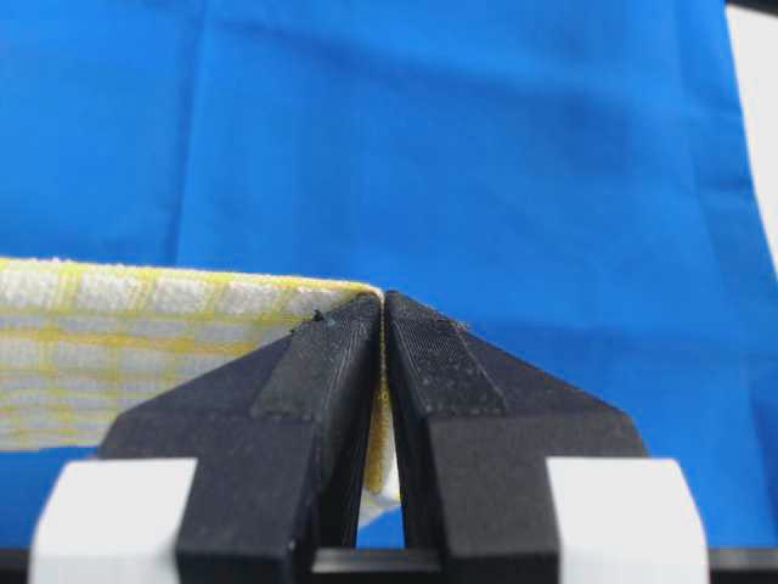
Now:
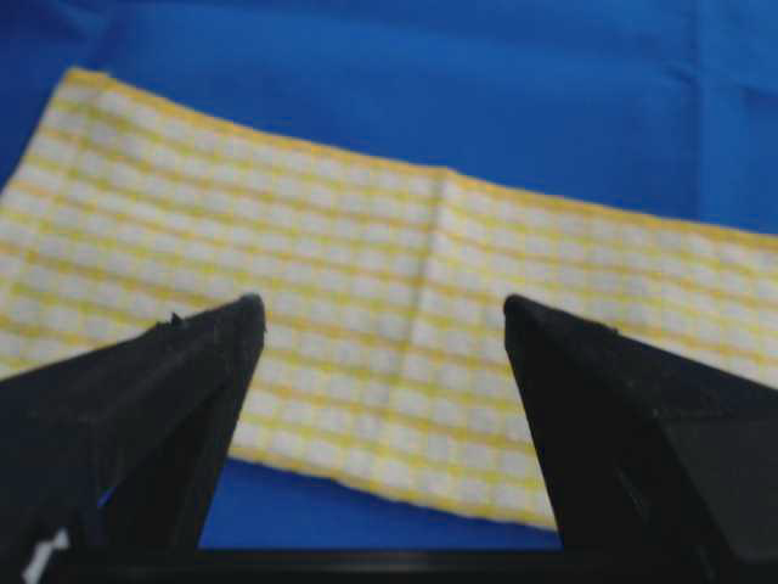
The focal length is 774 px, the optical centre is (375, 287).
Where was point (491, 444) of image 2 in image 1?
out of view
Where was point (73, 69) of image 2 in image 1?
out of view
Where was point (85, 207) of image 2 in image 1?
out of view
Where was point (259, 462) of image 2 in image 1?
out of view
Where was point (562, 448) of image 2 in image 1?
on the gripper
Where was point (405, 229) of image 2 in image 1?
out of view
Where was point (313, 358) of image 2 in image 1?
out of view
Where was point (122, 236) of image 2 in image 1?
out of view
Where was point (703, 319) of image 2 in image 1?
out of view
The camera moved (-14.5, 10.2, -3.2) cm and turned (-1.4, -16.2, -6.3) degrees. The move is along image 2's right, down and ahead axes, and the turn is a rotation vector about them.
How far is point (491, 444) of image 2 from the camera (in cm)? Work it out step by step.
Same point in image 1: out of view, so can't triangulate
Depth: about 28.5 cm
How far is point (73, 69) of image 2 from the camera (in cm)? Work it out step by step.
Same point in image 1: out of view, so can't triangulate
Depth: about 33.9 cm
